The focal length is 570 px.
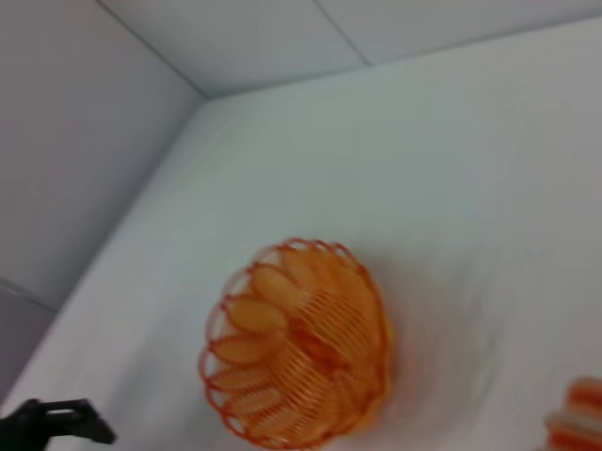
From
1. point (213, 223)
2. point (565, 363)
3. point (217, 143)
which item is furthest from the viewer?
point (217, 143)

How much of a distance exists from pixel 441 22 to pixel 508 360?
301 mm

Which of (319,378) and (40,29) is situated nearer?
(319,378)

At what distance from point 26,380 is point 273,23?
552mm

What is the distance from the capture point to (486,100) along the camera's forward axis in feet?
1.44

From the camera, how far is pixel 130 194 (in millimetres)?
855

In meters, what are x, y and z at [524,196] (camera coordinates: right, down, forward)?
(0.137, -0.019, 0.362)

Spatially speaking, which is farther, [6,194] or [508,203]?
[6,194]

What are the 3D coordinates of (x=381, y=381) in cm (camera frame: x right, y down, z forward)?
(4.2, 8.9, 32.6)

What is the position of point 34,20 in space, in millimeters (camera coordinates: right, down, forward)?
(-355, -269, 747)

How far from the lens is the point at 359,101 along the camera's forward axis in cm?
56.6

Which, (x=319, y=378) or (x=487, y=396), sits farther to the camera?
(x=319, y=378)

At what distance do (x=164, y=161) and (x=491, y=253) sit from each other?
0.61 metres

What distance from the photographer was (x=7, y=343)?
0.98 metres

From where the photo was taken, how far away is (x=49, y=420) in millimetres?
435

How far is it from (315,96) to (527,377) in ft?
1.37

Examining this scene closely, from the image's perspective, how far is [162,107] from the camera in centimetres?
86.1

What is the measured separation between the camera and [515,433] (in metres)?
0.29

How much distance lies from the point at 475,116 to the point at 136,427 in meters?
0.40

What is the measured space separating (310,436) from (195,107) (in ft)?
2.16

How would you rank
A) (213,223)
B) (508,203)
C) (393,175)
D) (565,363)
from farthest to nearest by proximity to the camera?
1. (213,223)
2. (393,175)
3. (508,203)
4. (565,363)

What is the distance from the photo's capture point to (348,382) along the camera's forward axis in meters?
0.37

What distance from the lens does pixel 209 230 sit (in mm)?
629
